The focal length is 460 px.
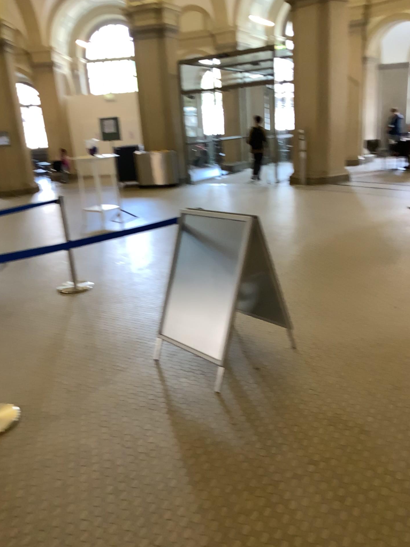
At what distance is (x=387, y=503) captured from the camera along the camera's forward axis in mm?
1865

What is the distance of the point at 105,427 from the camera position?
246 centimetres

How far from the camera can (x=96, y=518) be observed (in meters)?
1.89

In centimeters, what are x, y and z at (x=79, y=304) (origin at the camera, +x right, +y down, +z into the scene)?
(-117, 29, 429)

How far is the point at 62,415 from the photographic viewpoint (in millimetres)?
2605

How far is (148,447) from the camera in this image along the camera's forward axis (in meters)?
2.28

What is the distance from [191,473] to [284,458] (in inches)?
17.2

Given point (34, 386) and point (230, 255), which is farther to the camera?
point (34, 386)

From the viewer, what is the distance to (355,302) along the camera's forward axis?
12.7 feet

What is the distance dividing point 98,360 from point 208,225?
123 centimetres

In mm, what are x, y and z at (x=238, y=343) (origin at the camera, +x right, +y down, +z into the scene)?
(245, 506, 3309)

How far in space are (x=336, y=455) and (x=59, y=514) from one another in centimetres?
124

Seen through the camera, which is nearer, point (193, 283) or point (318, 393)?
point (318, 393)

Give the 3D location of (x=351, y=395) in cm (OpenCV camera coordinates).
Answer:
(82, 69, 258)

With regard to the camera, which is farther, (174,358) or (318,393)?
(174,358)

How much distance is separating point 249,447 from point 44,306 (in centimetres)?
273

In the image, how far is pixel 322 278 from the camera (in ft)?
14.6

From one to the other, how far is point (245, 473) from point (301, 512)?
31 centimetres

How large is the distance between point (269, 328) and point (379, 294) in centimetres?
118

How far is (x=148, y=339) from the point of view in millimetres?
3478

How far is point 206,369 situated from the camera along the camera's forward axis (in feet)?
9.74
